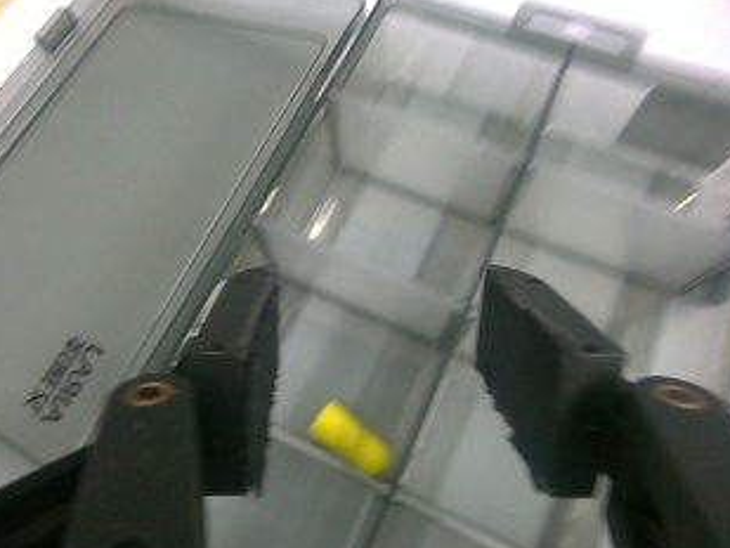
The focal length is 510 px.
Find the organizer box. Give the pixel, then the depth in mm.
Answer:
(591,213), 158 mm

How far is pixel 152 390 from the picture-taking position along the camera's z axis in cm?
6.8

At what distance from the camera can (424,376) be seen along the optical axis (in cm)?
16.9

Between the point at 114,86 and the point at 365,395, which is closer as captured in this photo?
the point at 365,395

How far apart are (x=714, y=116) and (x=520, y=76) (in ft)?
0.20

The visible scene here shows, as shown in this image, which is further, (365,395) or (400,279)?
(365,395)

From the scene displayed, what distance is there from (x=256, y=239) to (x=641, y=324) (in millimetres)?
129

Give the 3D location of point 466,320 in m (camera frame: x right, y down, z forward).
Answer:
(0.026, 0.012, 0.136)

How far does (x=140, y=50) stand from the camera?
8.58 inches

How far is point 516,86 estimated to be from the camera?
187 mm

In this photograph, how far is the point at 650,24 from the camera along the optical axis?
0.22m

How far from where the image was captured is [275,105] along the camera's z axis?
206 millimetres

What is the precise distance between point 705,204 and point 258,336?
0.18m

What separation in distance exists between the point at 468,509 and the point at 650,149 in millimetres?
140

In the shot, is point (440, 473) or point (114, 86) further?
point (114, 86)

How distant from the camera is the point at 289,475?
0.518 ft

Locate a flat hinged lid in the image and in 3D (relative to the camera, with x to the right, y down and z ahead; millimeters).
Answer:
(88,213), at (-107, -23, 191)

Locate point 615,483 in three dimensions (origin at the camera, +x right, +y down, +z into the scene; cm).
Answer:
(3.4, 2.8, 7.1)

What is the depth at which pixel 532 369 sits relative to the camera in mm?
83
